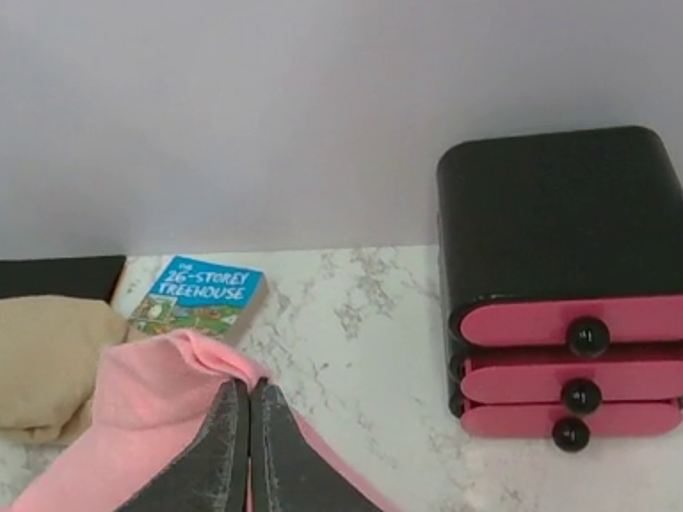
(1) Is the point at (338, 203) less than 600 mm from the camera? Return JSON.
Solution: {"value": false}
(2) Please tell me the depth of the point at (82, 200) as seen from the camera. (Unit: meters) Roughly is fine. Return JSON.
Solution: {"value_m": 0.81}
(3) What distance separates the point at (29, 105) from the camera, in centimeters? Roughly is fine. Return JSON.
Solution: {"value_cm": 71}
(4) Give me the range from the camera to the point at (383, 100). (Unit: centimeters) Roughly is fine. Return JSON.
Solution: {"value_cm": 69}
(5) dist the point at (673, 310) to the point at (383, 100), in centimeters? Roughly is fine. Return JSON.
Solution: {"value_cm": 32}
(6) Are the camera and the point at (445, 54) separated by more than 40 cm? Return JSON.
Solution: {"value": true}
